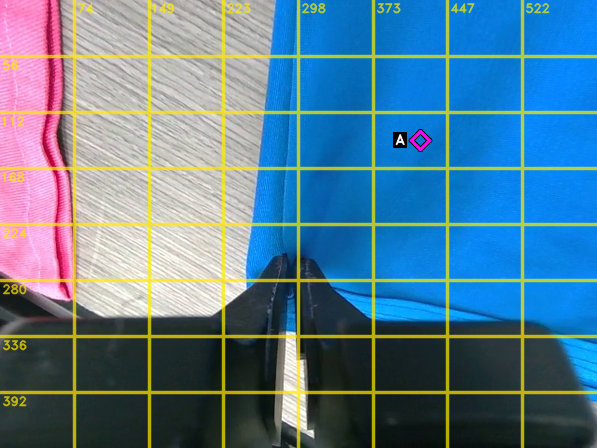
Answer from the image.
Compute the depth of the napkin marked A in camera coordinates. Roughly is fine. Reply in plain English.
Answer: It's roughly 0.13 metres from the lens.
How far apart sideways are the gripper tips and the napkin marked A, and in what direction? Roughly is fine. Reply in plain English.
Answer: 0.05 metres right or so.
